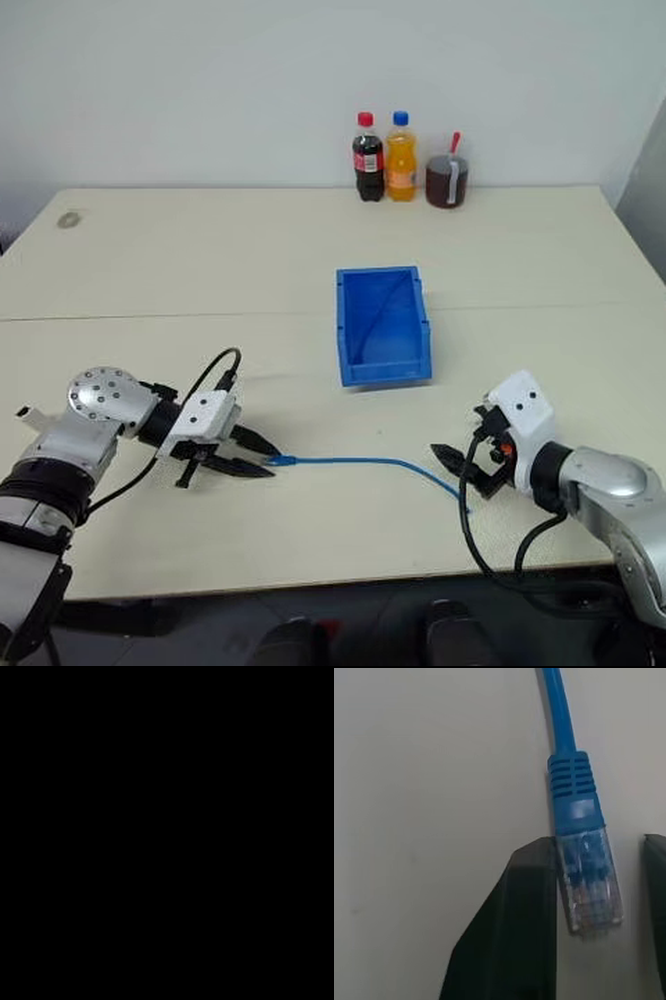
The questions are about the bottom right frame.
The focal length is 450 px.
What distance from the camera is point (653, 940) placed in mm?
92

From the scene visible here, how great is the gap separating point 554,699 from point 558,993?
0.067m

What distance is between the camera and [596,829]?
94 millimetres

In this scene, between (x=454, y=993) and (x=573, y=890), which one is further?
(x=573, y=890)

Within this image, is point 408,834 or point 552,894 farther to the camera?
point 408,834

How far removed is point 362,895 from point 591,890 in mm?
51

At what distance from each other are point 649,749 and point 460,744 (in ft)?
0.150

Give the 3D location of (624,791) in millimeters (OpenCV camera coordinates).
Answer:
(29, -10, 101)

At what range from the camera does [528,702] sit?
110mm

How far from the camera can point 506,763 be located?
10.7cm

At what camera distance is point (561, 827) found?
9.6cm

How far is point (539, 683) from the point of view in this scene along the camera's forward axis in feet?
0.361

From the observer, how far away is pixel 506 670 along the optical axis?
113 mm

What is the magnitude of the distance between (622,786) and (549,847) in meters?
0.029

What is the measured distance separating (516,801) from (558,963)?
0.122 feet

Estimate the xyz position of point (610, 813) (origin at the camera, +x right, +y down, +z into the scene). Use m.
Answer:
(0.025, -0.005, 0.100)

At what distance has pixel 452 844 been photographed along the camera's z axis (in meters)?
0.105

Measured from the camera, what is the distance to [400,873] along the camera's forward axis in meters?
0.106

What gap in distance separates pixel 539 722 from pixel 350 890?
59 mm

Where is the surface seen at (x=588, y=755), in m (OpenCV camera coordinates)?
(0.021, -0.019, 0.104)
